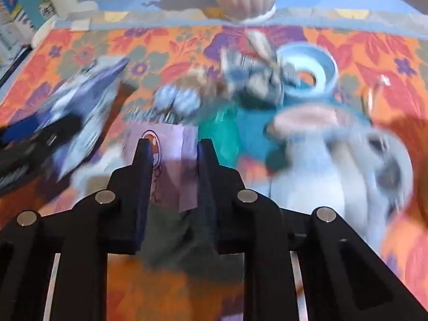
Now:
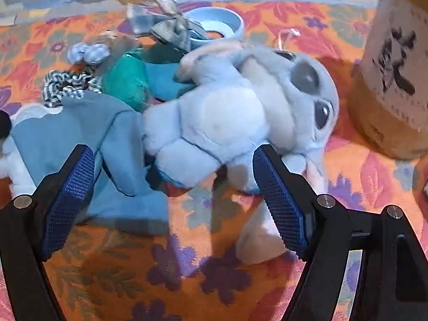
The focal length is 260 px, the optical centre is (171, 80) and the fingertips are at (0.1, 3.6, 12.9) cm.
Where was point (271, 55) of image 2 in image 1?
[363, 147]
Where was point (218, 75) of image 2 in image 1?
[312, 162]
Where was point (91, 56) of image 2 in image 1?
[180, 108]
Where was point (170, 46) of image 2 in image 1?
[264, 102]
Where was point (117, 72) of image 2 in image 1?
[210, 132]
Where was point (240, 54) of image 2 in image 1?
[333, 135]
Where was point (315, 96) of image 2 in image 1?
[392, 194]
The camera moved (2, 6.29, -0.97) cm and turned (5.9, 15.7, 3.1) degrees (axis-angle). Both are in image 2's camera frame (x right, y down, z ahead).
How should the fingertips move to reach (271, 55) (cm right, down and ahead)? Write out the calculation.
Match in image 1: (363, 147)
Lens distortion: too large to triangulate
Estimated depth ~ 14.9 cm
Right of the camera ~ 6.1 cm
Down from the camera ~ -1.5 cm
From the fingertips = (right, down, depth) - fingertips = (6.1, -1.5, 14.9) - (0.1, 3.6, 12.9) = (6.0, -5.1, 2.0) cm
Between the fingers? no
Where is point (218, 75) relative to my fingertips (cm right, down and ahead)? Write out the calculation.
Match in image 1: (312, 162)
Lens distortion: too large to triangulate
Estimated depth ~ 15.5 cm
Right of the camera = (x - centre x) * depth / focal length = (218 - 171) * 15.5 / 260 = 2.8 cm
Down from the camera = (y - centre y) * depth / focal length = (75 - 80) * 15.5 / 260 = -0.3 cm
From the fingertips = (right, down, depth) - fingertips = (2.8, -0.3, 15.5) - (0.1, 3.6, 12.9) = (2.7, -3.9, 2.6) cm
Between the fingers? no
